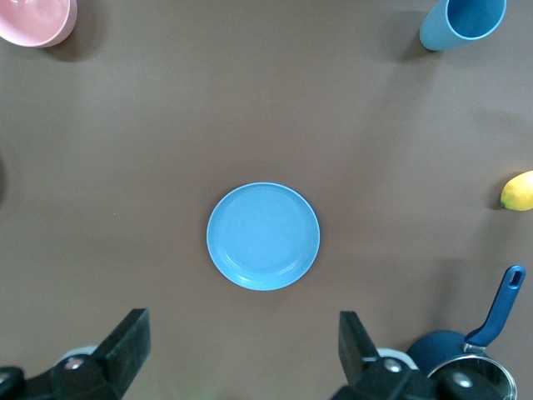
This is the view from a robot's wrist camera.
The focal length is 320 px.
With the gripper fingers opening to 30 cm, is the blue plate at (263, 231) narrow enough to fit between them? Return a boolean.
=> true
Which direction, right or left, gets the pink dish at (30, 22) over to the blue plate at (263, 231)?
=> right
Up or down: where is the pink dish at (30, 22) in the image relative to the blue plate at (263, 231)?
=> up
